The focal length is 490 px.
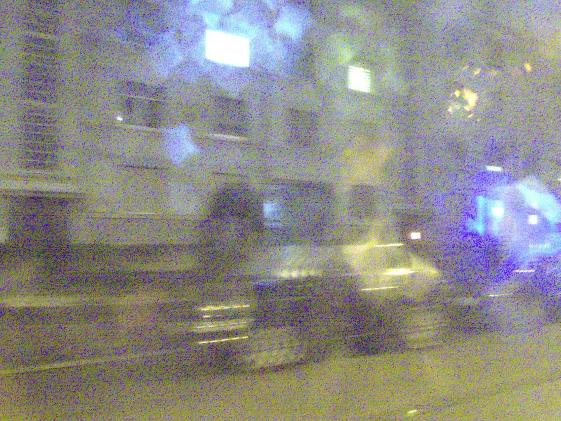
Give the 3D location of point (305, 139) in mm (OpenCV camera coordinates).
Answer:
(1093, -3072, 22050)

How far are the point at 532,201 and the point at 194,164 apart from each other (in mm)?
23194

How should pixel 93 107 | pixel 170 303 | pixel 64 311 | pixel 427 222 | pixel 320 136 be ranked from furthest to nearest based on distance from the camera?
pixel 427 222 > pixel 320 136 > pixel 93 107 > pixel 170 303 > pixel 64 311

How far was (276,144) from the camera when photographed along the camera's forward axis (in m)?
21.0

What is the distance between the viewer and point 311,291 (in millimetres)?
5587

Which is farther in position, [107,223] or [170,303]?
[107,223]

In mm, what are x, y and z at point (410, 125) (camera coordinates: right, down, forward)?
(6955, -4344, 26200)

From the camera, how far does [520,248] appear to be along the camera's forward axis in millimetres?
9781

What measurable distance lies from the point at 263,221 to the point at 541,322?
7.55 meters

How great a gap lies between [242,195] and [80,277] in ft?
15.9

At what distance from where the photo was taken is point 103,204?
56.3 feet

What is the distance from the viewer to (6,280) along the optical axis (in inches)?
371

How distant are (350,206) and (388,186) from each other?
8.52ft

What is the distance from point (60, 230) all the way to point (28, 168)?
7.33 ft

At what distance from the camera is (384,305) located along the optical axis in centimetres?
618

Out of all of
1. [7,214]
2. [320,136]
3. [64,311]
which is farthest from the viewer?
[320,136]

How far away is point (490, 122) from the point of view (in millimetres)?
29062

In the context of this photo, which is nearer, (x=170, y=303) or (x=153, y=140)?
(x=170, y=303)

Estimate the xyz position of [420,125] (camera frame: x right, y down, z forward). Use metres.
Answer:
(7.48, -4.35, 26.20)

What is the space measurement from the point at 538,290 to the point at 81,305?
8.42m

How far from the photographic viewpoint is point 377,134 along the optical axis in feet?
79.3

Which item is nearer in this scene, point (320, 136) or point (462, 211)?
point (320, 136)

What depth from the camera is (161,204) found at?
18308 millimetres
